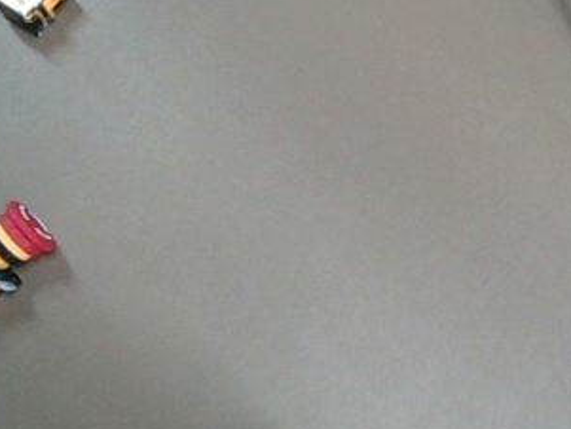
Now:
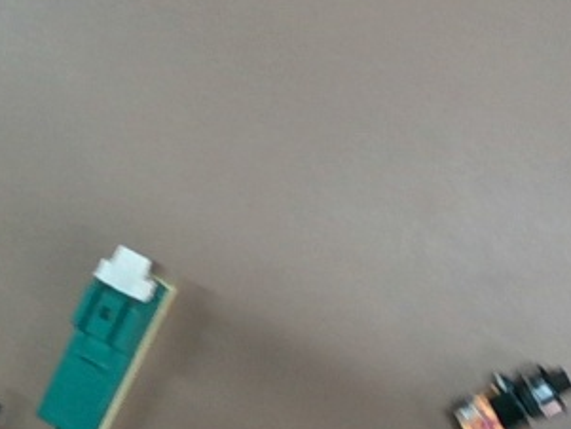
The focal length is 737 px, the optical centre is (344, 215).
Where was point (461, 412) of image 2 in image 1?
out of view
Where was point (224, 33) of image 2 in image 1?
[511, 265]
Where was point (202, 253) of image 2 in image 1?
out of view
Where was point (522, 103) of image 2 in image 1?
out of view
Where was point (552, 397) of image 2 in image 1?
out of view
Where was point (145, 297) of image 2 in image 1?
out of view
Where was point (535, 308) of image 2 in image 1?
out of view
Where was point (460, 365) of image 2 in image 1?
out of view
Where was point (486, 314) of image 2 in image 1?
out of view
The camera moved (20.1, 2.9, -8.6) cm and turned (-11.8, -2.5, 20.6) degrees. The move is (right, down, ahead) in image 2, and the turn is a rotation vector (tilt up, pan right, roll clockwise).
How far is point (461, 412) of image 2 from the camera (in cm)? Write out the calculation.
Same point in image 1: out of view, so can't triangulate
Estimated depth: about 47.9 cm
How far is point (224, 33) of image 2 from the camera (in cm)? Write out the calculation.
Same point in image 1: (511, 265)
Lens distortion: small
Corrected for the turn = (511, 265) rotated by (11.8, 2.5, -20.6) degrees = (527, 46)
Parallax in x = 527 - 224 = 303 px
Pixels from centre = 527 - 344 = 183 px
Depth = (focal length * move right - pixels from centre * move ahead) / parallax = (737 * 20.1 - 183 * (-8.6)) / 303 = (14813.7 - (-1573.8)) / 303 = 16387.5 / 303 = 54.1 cm
